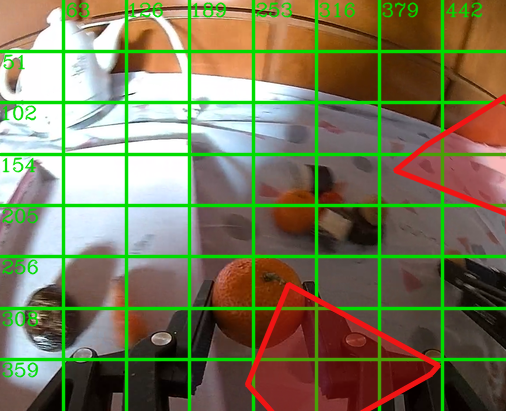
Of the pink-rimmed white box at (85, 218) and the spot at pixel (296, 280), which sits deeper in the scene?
pink-rimmed white box at (85, 218)
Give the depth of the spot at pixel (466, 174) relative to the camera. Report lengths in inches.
15.0
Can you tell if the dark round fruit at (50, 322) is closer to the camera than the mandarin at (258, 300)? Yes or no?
No.
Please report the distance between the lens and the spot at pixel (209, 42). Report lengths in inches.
16.2
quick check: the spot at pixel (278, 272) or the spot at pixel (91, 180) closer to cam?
spot at pixel (278, 272)
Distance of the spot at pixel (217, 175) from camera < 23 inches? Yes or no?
Yes.
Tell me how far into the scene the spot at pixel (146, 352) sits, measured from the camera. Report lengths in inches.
2.6
